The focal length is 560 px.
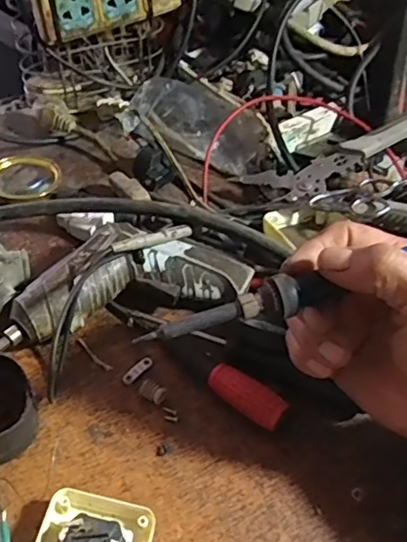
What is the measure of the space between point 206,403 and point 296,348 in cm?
8.2

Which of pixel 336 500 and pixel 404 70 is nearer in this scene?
pixel 336 500

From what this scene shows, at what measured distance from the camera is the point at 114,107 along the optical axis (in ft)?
1.855

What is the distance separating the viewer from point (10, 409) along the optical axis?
0.334m

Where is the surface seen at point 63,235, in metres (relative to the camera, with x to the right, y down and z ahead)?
(-0.119, -0.029, 0.470)

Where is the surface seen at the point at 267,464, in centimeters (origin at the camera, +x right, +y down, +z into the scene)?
(3.9, 12.1, 34.3)

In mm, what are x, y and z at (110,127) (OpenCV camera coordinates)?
(-96, -143, 582)

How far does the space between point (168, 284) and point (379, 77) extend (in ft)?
1.012

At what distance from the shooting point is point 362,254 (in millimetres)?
276

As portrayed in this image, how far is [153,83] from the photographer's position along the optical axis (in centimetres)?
56.7

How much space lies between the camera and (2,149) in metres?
0.543

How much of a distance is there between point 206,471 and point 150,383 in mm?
69

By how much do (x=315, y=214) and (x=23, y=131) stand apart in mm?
305

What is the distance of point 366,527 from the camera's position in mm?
321

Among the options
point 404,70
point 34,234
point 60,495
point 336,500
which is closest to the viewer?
point 60,495

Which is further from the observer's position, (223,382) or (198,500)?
(223,382)

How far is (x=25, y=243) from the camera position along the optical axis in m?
0.463

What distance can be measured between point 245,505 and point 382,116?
37.2 centimetres

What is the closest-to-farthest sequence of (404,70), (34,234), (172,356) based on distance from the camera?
(172,356) → (34,234) → (404,70)

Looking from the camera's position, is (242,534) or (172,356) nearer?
(242,534)

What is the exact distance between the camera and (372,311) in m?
0.307

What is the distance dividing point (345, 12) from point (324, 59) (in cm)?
5.5

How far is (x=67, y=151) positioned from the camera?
0.560 meters
